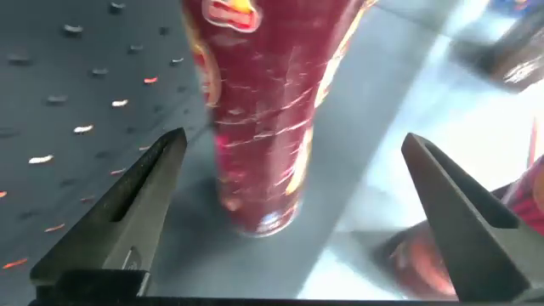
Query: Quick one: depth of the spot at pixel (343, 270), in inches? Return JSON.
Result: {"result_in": 8.3}
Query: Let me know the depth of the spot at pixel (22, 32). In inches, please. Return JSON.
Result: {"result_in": 4.7}
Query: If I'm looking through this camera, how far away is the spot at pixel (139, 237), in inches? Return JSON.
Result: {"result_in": 3.3}
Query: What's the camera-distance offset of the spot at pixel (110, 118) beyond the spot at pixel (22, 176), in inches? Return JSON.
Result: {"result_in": 1.1}
